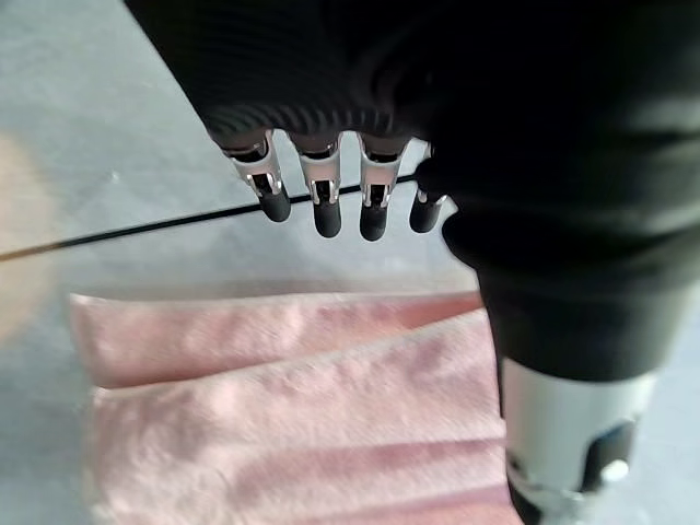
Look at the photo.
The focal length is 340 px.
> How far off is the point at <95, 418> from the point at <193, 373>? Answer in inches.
4.2 in
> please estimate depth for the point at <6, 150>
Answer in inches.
11.3 in
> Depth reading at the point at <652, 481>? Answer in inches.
14.8 in
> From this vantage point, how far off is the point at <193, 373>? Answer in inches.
11.3 in
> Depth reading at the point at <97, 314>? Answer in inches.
12.3 in
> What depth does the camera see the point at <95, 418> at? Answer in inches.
12.1 in
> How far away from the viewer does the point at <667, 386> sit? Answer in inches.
14.0 in
